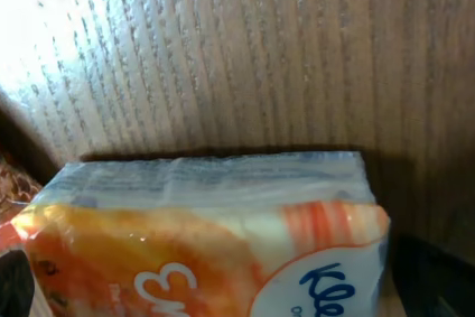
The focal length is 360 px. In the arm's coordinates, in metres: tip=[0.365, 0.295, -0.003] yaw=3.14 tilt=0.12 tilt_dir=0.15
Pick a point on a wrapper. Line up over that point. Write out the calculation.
Wrapper: at (188, 250)
Spot straight below the gripper: (205, 271)
Offset right in the picture: about -0.001 m
Offset up in the picture: about 0.024 m
Picture right, in the arm's axes = (cos(yaw), sin(yaw)) = (cos(3.14), sin(3.14)) = (-1.000, 0.002)
Picture up, in the arm's axes = (-sin(yaw), cos(yaw)) = (-0.002, -1.000)
Move = offset right * picture right + offset up * picture up = -0.001 * (-1.000, 0.002) + 0.024 * (-0.002, -1.000) = (0.001, -0.024) m
Goal = tip + move = (0.365, 0.295) + (0.001, -0.024) = (0.366, 0.271) m
Distance to move = sqrt(0.001^2 + (-0.024)^2) = 0.024 m
Lined up before the move (within 0.02 m)? 0.024 >= 0.02, so no
